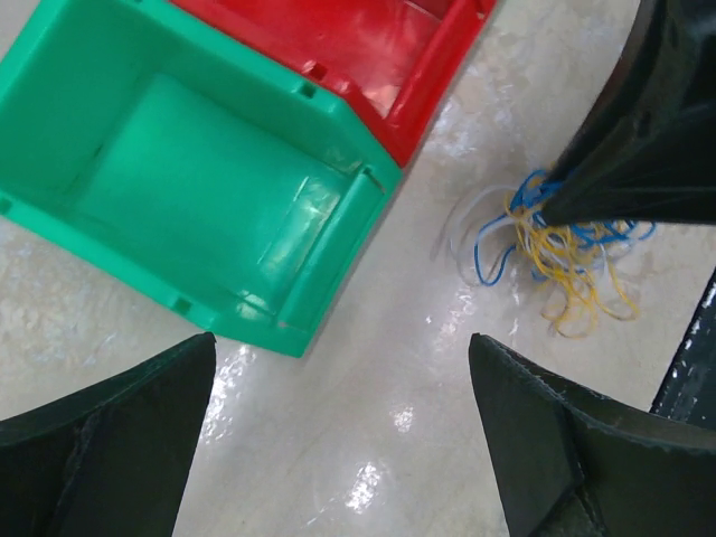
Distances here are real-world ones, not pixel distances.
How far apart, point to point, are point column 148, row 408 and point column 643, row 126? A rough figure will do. 18 cm.
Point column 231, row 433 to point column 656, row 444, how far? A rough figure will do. 25 cm.
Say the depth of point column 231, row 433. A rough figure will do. 26 cm.
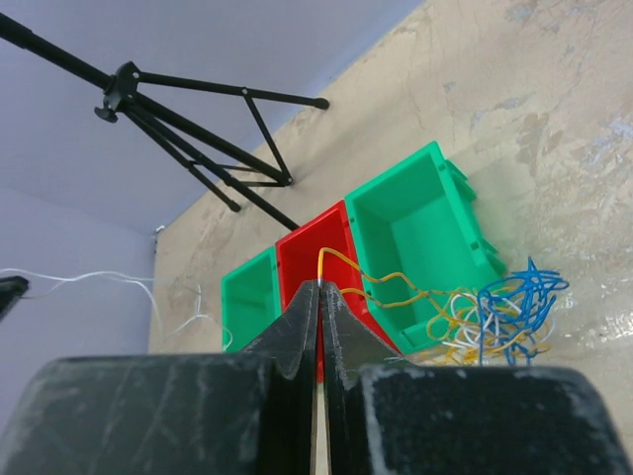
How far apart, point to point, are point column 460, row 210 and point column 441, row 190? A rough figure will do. 10 cm.
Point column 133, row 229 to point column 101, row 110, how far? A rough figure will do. 62 cm.
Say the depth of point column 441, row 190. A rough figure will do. 44 cm.
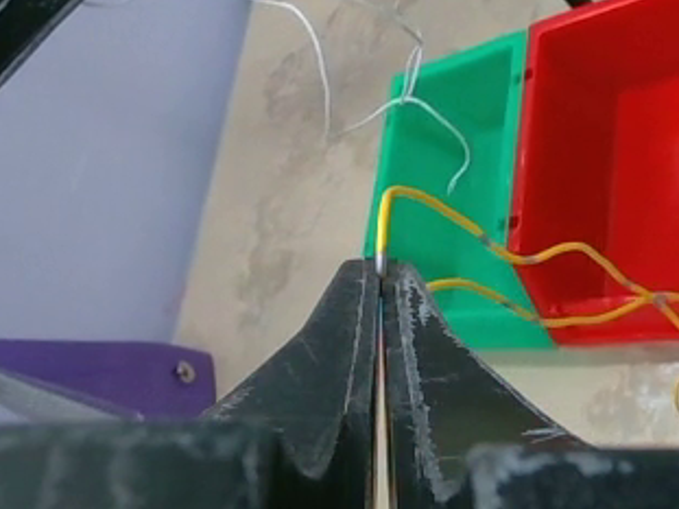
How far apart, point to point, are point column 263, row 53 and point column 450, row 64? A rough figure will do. 43 cm.
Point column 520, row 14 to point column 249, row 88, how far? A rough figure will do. 39 cm.
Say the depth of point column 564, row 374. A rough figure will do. 50 cm.
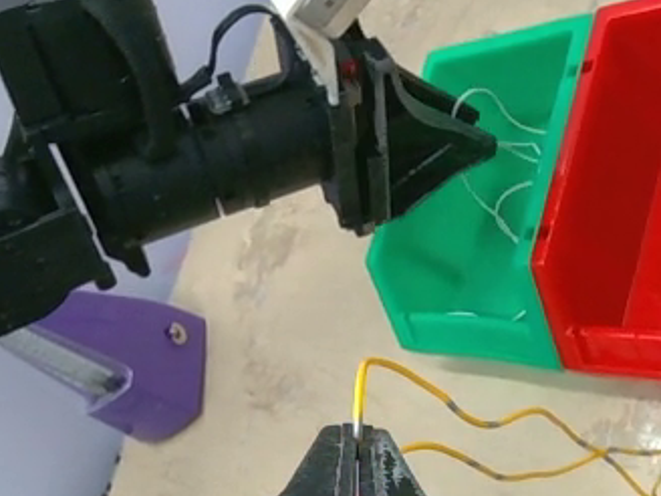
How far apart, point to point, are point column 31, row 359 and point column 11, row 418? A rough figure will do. 16 cm.
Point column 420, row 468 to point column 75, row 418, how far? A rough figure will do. 46 cm.
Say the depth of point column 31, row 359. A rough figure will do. 65 cm.
